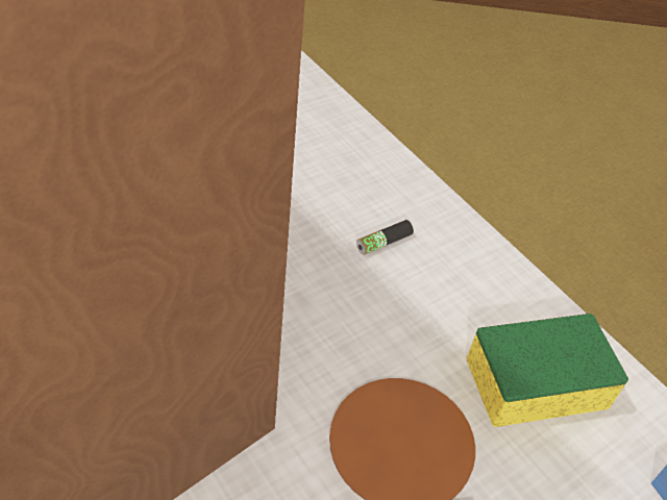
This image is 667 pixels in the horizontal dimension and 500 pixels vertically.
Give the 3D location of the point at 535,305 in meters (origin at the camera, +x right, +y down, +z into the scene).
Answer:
(0.163, 0.045, 0.628)

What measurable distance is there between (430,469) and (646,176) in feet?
6.24

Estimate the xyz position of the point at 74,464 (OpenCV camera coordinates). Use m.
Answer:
(-0.129, 0.107, 0.387)

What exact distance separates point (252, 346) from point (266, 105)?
165 millimetres

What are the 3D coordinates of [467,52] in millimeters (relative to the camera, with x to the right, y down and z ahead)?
(439, -647, 2549)

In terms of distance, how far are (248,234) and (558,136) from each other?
2.07 m

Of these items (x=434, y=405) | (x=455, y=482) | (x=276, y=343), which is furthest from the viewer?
(x=434, y=405)

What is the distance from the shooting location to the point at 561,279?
6.224 feet

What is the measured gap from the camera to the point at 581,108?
239.2 centimetres

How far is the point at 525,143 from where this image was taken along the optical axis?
2.25m

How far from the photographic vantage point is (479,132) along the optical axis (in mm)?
2264

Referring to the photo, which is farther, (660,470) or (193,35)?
(660,470)

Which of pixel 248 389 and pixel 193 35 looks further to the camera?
pixel 248 389

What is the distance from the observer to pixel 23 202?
0.26m

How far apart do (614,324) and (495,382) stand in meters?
1.39

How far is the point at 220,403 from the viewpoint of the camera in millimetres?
454

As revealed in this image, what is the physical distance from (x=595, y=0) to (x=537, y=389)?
2.52 meters

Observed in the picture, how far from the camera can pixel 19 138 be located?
247mm

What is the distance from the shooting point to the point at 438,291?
2.064 feet

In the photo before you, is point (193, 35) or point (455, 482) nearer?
point (193, 35)

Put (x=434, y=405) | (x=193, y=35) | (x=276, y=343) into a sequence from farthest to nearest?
(x=434, y=405), (x=276, y=343), (x=193, y=35)

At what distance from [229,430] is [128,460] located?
0.08 metres

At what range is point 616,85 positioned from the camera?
8.187 feet
